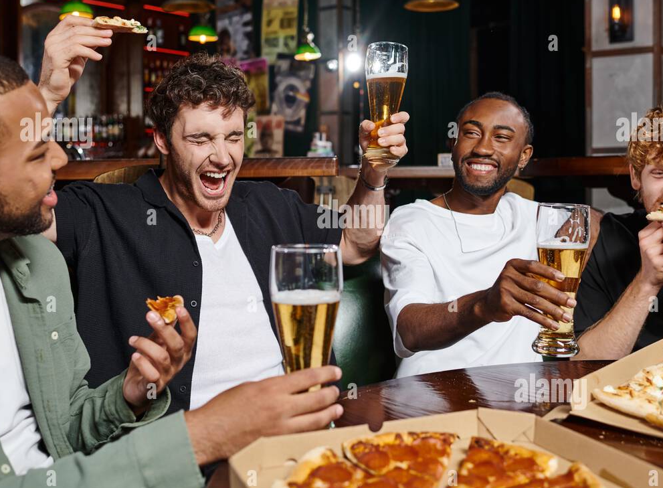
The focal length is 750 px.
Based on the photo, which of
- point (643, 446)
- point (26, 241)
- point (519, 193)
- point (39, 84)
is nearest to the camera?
point (643, 446)

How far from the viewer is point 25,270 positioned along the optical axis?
1.39 metres

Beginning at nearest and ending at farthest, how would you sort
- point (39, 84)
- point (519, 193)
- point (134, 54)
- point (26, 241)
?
point (26, 241), point (39, 84), point (519, 193), point (134, 54)

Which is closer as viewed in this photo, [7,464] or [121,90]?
[7,464]

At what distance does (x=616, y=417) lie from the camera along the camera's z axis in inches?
46.1

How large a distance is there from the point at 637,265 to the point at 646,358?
2.64ft

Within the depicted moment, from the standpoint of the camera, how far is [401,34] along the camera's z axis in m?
9.87

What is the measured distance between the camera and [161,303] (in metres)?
1.34

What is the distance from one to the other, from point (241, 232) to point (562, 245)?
0.95 m

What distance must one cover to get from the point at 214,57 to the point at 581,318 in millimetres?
1315

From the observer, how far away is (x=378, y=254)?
2315 millimetres

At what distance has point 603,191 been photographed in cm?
674

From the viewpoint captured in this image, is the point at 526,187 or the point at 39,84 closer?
the point at 39,84

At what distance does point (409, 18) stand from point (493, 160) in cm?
784

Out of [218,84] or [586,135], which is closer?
[218,84]

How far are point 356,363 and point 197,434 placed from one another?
1.23m

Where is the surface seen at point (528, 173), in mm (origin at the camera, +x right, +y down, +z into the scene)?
(1268, -453, 4785)

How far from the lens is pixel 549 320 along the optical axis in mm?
1407

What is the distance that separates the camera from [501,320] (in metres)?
1.52

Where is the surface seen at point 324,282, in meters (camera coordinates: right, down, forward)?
(-0.01, 0.06, 1.09)

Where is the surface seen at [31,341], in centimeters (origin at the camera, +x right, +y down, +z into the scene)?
(-54, 18, 136)

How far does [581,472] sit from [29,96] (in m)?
1.00

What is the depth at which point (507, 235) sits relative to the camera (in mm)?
2399
